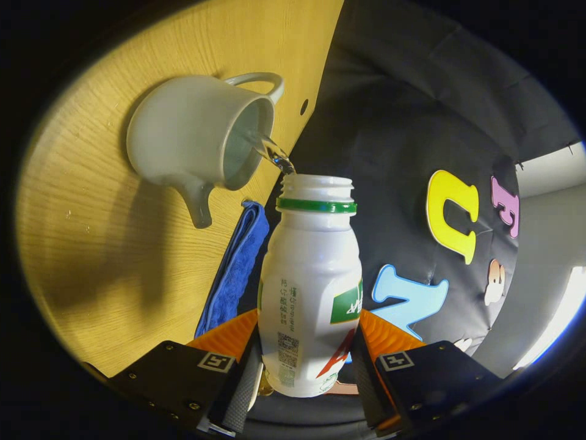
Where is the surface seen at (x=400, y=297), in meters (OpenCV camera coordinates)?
(0.280, 0.230, 0.414)

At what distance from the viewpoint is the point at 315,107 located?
520mm

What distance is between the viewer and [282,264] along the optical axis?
0.265ft

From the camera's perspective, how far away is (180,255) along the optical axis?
0.160m

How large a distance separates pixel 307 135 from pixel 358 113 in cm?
18.7

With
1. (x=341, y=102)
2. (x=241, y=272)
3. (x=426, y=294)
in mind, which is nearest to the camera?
(x=241, y=272)

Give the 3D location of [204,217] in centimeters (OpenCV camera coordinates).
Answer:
(-3.7, -0.1, 7.5)

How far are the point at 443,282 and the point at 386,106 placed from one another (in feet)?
2.164

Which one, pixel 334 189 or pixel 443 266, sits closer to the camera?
pixel 334 189

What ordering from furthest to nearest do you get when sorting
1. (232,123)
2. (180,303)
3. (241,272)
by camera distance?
(241,272) → (180,303) → (232,123)

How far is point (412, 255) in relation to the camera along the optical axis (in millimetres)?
439

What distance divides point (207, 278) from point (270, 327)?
185 mm

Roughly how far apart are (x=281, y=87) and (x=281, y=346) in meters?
0.162

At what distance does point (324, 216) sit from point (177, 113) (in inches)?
3.07

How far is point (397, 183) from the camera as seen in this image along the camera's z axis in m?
0.489

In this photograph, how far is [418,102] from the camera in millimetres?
457

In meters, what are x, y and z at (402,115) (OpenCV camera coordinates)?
(0.361, -0.407, 0.487)

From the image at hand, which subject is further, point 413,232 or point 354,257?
point 413,232

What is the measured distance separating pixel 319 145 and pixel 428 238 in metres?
0.445

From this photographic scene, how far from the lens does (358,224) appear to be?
1.518 ft

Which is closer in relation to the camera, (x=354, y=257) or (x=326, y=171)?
(x=354, y=257)

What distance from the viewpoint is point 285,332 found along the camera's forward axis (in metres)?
0.080

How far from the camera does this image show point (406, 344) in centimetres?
6.8
